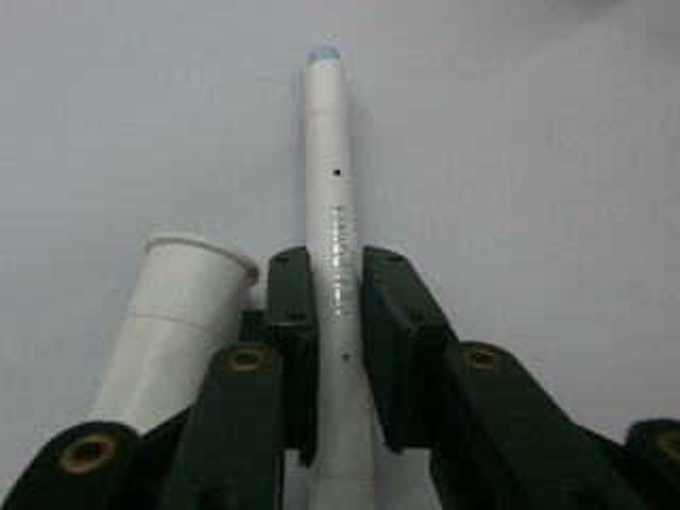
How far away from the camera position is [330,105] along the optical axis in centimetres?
12.4

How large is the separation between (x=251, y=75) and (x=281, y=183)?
0.05m

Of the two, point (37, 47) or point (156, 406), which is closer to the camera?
point (156, 406)

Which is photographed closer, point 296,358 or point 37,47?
point 296,358

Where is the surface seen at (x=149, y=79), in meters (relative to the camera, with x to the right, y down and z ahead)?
(-0.066, -0.061, 0.154)

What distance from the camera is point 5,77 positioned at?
0.15 meters

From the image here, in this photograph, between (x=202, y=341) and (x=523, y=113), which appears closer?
(x=202, y=341)

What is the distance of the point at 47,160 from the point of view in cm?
13.5

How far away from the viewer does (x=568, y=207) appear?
13.6 cm

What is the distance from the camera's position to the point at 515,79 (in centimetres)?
16.0

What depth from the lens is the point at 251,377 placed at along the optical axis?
61 mm

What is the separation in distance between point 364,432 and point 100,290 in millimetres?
78

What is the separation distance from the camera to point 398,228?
13.0cm

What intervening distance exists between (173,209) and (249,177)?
0.02 meters

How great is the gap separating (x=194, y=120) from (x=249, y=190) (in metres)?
0.03

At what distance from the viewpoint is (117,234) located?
124 mm

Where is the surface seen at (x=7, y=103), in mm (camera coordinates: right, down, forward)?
(-113, -52, 146)

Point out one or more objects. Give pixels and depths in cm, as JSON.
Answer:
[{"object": "white pen", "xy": [328, 213], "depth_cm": 10.2}, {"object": "white cap", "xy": [171, 319], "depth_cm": 8.9}]
